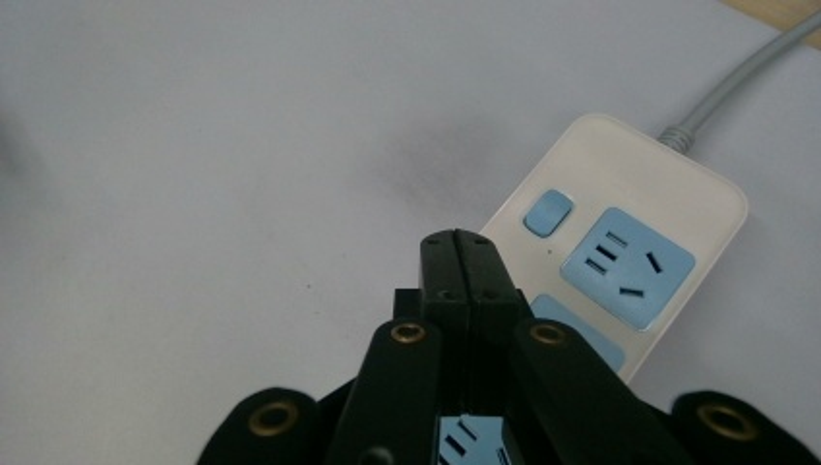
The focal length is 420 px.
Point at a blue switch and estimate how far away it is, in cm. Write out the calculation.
Location: (550, 208)
Opposite edges: (532, 232), (562, 197)
Span in pixels = sqrt((562 - 532)^2 + (232 - 197)^2) = 46 px
Actual span ≈ 1.8 cm
Distance from the camera = focal length * actual span / span in pixels = 420 * 1.8 / 46 = 16.4 cm
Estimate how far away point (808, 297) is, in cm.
15.9
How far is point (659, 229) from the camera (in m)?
0.149
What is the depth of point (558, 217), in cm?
15.6
